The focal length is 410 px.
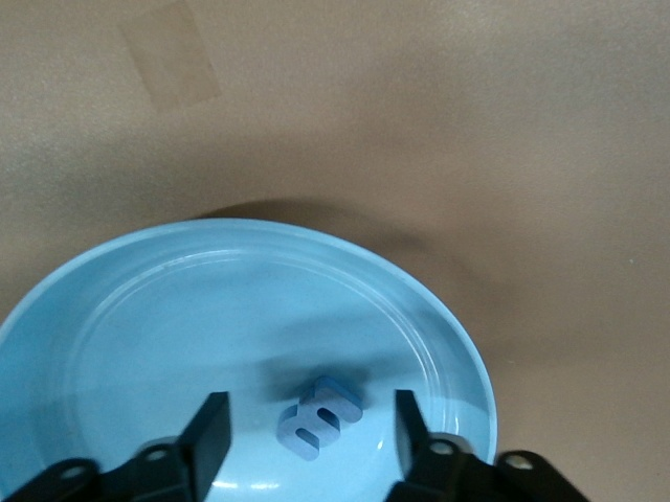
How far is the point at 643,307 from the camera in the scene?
0.562 feet

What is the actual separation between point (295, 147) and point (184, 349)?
0.09 meters

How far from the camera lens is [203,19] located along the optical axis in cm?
12.9

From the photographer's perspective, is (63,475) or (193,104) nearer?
(63,475)

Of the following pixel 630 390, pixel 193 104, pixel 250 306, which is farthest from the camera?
pixel 630 390

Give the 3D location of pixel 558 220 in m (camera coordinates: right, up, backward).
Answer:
(0.086, 0.014, -0.157)

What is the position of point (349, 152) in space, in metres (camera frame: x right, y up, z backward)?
(0.004, 0.037, -0.145)

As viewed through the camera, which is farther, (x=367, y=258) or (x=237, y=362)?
(x=237, y=362)

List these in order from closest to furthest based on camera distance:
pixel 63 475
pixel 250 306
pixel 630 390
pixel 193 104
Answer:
pixel 63 475, pixel 193 104, pixel 250 306, pixel 630 390

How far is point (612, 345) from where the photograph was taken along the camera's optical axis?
17.7 centimetres

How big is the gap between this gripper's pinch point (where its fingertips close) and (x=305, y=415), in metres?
0.007

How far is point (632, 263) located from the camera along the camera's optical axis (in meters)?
0.16

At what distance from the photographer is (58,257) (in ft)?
0.50

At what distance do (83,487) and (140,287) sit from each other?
2.77 inches

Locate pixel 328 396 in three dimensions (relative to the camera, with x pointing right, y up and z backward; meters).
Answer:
(-0.004, -0.058, -0.166)

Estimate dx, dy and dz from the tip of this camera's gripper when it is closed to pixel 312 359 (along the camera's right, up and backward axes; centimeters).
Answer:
(0.0, 1.9, -0.3)

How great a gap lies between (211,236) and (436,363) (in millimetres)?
99

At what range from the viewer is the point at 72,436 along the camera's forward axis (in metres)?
0.17

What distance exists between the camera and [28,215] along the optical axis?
147mm

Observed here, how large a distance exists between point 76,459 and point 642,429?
0.23 m

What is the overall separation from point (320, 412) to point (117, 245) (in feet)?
0.34

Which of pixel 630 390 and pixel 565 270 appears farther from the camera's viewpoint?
pixel 630 390

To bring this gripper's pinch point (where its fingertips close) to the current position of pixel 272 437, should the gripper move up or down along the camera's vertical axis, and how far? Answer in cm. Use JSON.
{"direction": "down", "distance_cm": 1.9}

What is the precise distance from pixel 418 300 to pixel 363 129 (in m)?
0.06

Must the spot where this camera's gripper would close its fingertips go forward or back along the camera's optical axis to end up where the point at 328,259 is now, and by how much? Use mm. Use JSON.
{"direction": "back", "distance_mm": 18}

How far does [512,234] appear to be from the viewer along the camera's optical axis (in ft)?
0.52

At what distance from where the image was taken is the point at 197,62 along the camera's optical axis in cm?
13.3
